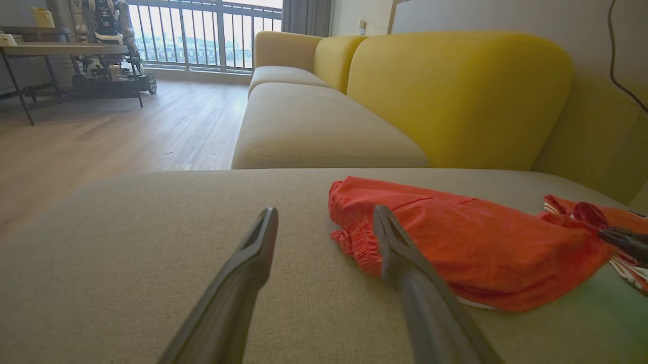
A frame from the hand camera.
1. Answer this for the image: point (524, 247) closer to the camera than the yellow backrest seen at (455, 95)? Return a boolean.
true
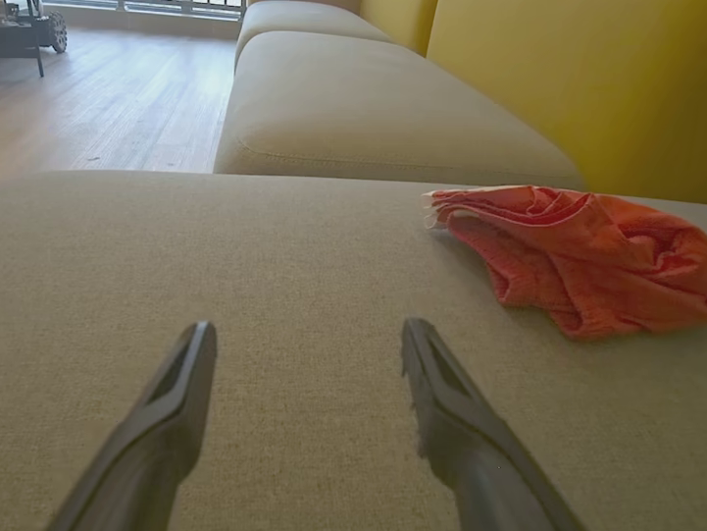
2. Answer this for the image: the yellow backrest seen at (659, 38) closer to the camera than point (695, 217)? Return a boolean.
false
